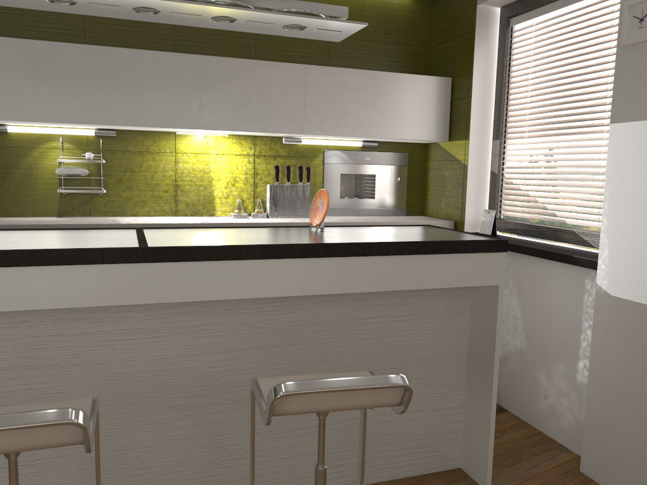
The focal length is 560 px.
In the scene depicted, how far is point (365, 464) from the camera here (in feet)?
8.27

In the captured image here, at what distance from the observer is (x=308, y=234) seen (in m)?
2.42

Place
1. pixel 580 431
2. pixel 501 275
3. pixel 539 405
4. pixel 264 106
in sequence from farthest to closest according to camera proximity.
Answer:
1. pixel 264 106
2. pixel 539 405
3. pixel 580 431
4. pixel 501 275

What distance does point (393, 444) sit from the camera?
8.39 feet

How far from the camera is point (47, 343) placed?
2.01 metres

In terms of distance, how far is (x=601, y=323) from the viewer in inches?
101

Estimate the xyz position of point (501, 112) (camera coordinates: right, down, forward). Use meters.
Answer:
(1.16, -0.84, 3.63)

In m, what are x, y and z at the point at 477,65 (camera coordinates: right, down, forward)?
(1.01, -1.15, 3.65)

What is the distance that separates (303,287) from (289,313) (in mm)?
255

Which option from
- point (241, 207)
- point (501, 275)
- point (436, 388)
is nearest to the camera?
point (501, 275)

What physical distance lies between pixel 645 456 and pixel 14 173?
3583mm

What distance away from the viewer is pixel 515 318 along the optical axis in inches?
130

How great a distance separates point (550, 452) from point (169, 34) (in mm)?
3262

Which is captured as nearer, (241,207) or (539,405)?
(539,405)

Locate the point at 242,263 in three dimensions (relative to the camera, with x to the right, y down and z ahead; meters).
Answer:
(-0.29, 0.08, 2.01)

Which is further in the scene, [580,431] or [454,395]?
[580,431]

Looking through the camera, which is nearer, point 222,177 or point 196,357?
point 196,357

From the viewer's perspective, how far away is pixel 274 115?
11.4 feet

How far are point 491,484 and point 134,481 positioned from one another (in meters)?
1.56

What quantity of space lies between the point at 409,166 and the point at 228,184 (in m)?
1.37

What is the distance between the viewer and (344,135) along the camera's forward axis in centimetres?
364

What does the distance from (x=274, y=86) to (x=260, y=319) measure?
5.69ft

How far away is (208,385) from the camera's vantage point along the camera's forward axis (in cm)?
223
